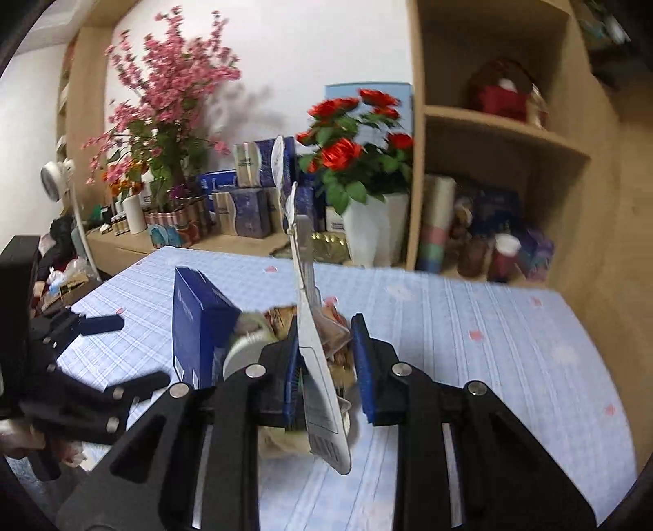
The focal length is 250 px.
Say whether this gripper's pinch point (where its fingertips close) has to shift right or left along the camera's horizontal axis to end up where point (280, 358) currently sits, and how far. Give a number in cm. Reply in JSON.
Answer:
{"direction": "left", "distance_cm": 1.9}

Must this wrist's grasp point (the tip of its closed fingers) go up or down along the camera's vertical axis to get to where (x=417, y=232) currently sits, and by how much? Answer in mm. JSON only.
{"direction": "up", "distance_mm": 98}

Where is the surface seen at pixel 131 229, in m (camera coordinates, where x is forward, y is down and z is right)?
(1.019, -0.171, -1.028)

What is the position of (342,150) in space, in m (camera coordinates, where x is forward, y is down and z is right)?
(0.425, -0.203, 0.028)

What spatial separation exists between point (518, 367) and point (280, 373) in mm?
374

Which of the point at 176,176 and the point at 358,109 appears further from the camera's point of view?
the point at 176,176

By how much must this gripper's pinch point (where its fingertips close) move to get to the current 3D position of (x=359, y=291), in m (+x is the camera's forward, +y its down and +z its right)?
(0.349, 0.021, 0.060)

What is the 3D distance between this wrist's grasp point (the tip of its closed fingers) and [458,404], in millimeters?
78

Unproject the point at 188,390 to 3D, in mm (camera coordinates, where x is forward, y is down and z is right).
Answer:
(64, 41, -45)

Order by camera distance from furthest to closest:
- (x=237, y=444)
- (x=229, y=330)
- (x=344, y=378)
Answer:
(x=344, y=378) > (x=229, y=330) > (x=237, y=444)

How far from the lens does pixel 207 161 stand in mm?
1020

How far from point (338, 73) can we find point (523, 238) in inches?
31.37

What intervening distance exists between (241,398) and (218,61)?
1.251 m

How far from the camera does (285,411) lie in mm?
65

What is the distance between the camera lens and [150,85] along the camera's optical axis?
2.100 ft

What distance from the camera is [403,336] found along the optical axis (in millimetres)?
362

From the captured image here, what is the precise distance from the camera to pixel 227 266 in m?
0.590

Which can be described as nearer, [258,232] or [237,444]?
[237,444]

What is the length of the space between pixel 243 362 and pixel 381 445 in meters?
0.167

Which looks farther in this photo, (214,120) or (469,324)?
(214,120)

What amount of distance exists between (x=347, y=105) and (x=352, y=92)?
260 mm

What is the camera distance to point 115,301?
435 millimetres

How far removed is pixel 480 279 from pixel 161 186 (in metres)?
1.311

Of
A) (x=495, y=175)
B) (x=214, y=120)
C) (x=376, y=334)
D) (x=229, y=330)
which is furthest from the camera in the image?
(x=214, y=120)

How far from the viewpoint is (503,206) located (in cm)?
62.8

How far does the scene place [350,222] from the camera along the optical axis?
56.3 cm

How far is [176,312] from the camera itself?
0.262 m
